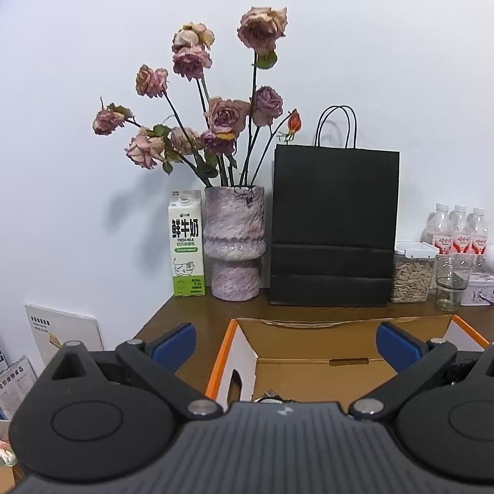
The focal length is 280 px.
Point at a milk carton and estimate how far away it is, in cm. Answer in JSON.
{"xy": [184, 208], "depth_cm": 57.1}
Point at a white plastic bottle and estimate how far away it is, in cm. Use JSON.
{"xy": [437, 234], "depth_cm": 62.3}
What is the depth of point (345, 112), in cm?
60.5
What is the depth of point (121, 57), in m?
0.563
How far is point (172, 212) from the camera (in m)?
0.566
